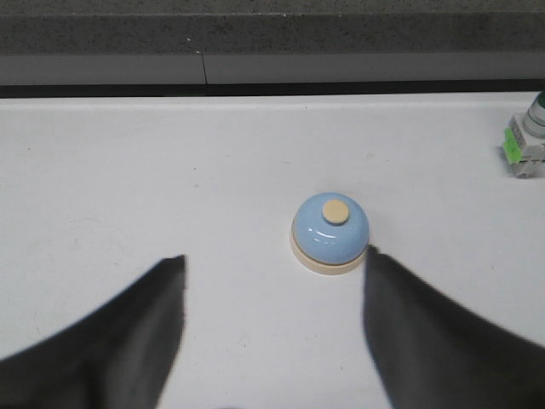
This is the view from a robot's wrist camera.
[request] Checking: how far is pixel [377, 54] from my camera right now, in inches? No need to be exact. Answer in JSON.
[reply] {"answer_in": 15}
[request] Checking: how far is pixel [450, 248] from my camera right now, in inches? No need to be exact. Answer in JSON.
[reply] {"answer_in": 13}
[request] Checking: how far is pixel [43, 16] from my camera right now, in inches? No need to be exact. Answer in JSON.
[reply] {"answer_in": 14}
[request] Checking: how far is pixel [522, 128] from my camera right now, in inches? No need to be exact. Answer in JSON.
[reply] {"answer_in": 14}
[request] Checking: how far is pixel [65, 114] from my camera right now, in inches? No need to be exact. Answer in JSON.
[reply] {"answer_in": 16}
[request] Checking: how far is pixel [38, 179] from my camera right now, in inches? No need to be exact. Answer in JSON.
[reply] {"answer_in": 14}
